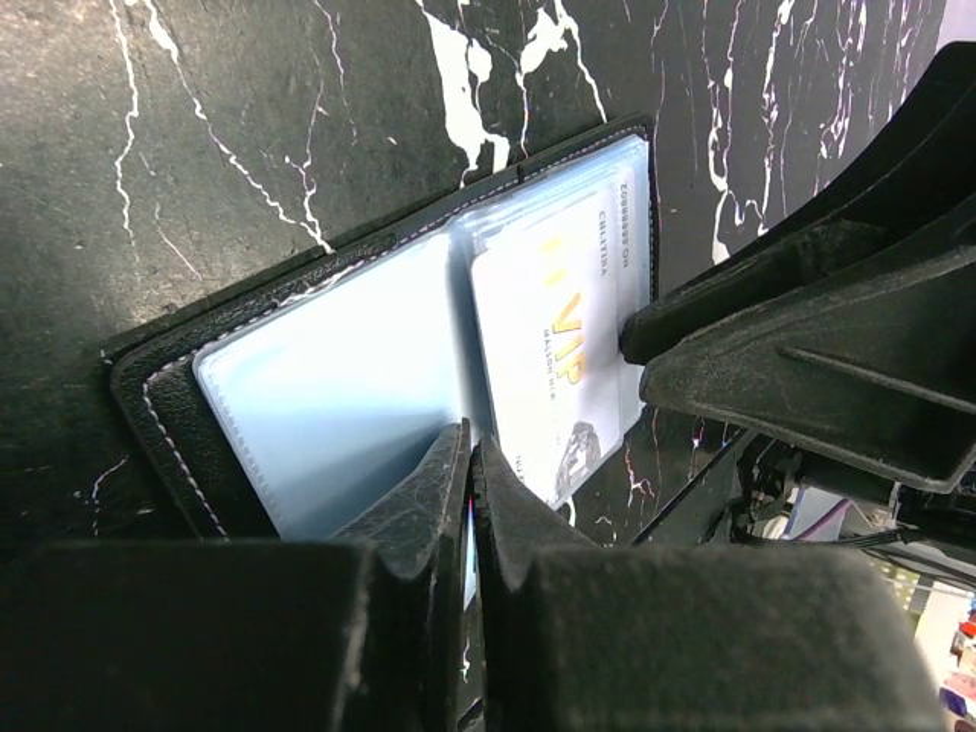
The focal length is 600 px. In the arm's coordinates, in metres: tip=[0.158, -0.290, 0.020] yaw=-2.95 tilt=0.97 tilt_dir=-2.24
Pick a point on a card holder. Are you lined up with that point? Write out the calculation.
Card holder: at (157, 392)
Going straight down, the gripper lands at: (448, 437)
Offset right in the image ≈ -0.068 m
Offset up in the image ≈ 0.029 m
Image right, in the arm's axes = (cos(yaw), sin(yaw)) = (cos(-2.95), sin(-2.95)) = (-0.982, -0.190)
Image up, in the arm's axes = (-sin(yaw), cos(yaw)) = (0.190, -0.982)
Move = offset right × image right + offset up × image up = -0.068 × (-0.982, -0.190) + 0.029 × (0.190, -0.982) = (0.072, -0.016) m
New position = tip + move = (0.158, -0.290) + (0.072, -0.016) = (0.230, -0.306) m
Length of the move = √(0.072² + (-0.016)²) = 0.074 m
Lined up (within 0.02 m)? 0.074 ≥ 0.02, so no
